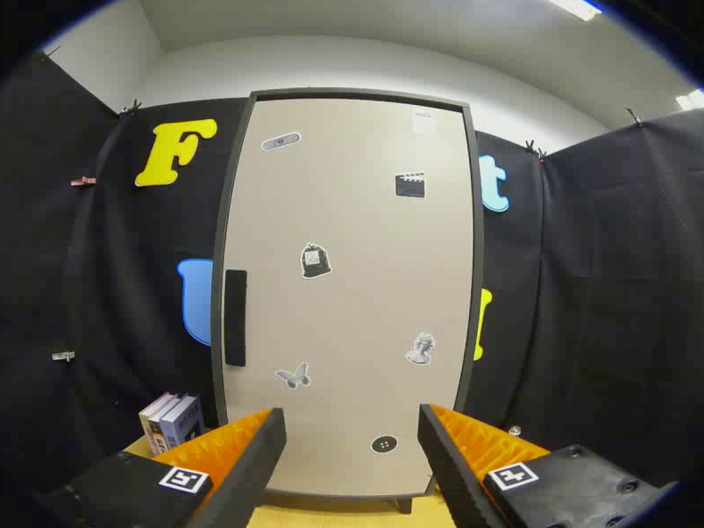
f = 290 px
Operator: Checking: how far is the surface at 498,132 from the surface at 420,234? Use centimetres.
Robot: 109.5 centimeters
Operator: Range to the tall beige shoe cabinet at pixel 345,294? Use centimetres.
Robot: 39.9 centimeters
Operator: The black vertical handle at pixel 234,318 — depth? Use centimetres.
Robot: 38.6 centimeters
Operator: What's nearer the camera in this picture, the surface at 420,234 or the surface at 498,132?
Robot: The surface at 420,234
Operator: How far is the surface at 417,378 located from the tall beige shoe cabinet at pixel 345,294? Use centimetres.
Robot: 18.1 centimeters
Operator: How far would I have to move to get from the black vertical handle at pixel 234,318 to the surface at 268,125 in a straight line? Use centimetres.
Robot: 36.0 centimeters
